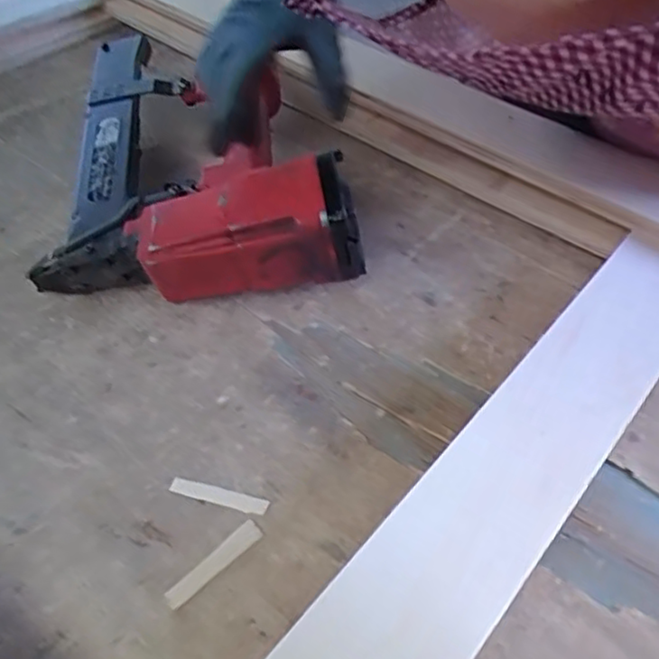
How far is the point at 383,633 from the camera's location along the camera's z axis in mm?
294

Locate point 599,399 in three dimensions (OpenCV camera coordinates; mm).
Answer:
(160, 41, 382)

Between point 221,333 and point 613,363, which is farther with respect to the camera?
point 221,333

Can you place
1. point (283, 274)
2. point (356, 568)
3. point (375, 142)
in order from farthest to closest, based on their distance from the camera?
point (375, 142) > point (283, 274) > point (356, 568)

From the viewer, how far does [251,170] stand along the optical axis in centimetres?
49.8

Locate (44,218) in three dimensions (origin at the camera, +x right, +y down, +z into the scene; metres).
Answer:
(-0.247, -0.096, 0.560)

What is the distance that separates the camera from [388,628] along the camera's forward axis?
11.62 inches

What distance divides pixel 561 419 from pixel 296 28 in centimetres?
30.6

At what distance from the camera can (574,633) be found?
1.131 feet

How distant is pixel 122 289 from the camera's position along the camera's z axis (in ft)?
1.626

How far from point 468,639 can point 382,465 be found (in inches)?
5.11

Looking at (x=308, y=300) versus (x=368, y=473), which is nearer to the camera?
(x=368, y=473)

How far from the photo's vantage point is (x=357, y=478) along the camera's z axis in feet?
1.313

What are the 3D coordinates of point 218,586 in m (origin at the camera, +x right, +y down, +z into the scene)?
(-0.061, 0.141, 0.354)

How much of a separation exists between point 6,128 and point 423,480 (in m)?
0.586

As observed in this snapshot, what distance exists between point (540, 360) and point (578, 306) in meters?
0.059

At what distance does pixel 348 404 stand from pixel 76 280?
0.223 m

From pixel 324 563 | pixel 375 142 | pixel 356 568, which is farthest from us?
pixel 375 142

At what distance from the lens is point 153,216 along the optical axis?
46.7cm

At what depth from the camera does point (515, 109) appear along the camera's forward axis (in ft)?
1.808

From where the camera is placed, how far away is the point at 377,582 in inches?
12.15

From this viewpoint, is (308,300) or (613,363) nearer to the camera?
(613,363)

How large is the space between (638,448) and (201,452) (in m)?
0.280
